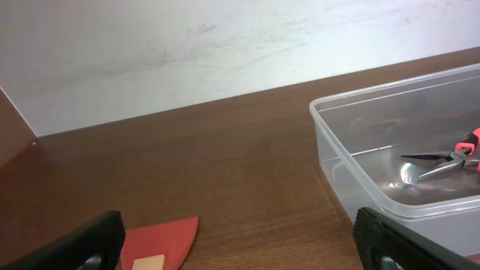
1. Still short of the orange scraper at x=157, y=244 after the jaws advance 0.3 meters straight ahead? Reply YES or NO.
NO
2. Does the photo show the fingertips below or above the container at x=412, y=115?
below
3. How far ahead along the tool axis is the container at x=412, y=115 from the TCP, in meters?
~0.235 meters
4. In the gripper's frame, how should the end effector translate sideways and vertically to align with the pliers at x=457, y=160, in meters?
right by 0.268 meters, down by 0.086 meters
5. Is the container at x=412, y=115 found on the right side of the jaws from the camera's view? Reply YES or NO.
YES
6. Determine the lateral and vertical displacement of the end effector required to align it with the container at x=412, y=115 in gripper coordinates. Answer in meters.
right by 0.233 meters, down by 0.048 meters
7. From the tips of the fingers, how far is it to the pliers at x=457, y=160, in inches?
~13.2 inches
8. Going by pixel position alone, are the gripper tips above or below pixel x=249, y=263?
above
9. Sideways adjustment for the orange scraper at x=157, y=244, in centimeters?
left by 9.6 centimeters
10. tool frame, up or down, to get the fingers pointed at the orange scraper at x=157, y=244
down
